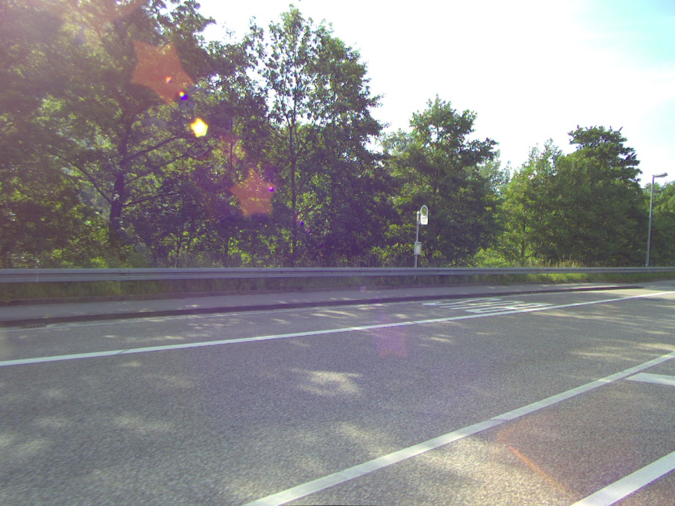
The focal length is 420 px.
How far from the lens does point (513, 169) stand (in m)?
29.2

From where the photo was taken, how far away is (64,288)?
10.3 meters

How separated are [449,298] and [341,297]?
423cm

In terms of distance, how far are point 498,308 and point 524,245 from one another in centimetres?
2301

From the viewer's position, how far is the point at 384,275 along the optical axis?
1625 centimetres

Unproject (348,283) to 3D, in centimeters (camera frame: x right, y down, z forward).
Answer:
(39, 106, 1505)

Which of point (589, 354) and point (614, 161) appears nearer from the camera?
point (589, 354)

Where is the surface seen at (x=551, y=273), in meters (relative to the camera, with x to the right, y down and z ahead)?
(11.31, 1.05, 22.10)

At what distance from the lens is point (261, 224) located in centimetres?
1787

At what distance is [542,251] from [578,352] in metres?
22.1

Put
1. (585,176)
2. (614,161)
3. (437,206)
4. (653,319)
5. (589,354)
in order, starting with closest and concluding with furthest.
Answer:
(589,354), (653,319), (437,206), (585,176), (614,161)

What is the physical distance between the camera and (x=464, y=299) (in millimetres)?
14563

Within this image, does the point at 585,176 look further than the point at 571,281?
Yes

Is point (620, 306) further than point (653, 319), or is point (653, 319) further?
point (620, 306)

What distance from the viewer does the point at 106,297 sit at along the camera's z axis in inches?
419

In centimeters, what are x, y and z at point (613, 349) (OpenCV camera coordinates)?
(463, 156, 699)

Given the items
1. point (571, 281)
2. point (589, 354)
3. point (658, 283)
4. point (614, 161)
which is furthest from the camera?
point (614, 161)

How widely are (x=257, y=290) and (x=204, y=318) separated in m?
3.63

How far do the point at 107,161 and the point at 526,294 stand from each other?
54.6 feet

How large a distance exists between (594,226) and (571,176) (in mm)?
3714

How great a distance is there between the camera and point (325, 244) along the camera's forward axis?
18.5m

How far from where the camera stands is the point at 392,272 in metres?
16.3

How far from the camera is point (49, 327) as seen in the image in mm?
7991
